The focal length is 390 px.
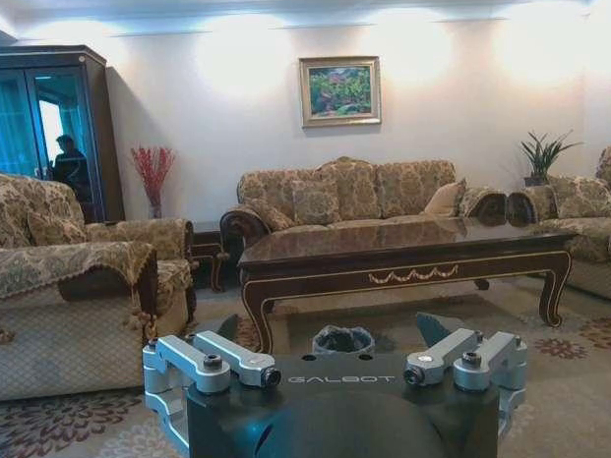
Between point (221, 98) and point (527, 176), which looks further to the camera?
point (527, 176)

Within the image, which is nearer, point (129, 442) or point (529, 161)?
point (129, 442)

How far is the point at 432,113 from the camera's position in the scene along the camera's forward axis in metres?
3.946

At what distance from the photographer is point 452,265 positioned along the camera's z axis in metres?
1.936

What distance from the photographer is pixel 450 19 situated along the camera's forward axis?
3856 mm

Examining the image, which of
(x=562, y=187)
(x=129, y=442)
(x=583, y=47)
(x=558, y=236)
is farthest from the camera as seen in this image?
(x=583, y=47)

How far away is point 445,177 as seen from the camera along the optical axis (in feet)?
12.113

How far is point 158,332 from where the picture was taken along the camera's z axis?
6.026 feet

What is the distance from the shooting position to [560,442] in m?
1.199

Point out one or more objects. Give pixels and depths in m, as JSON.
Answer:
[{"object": "table", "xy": [405, 243], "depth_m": 1.949}]

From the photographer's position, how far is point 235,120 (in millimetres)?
3796

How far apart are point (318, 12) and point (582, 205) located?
2.860m

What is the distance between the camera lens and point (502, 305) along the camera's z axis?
2418mm

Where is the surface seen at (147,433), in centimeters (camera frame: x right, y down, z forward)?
(-57.9, 75.0, 140.5)

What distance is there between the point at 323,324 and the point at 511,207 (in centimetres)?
188.0

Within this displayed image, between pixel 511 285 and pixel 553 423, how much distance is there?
163.6 centimetres

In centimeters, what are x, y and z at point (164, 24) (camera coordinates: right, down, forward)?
(-132.0, -192.7, 363.7)

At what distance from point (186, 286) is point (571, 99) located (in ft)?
14.037
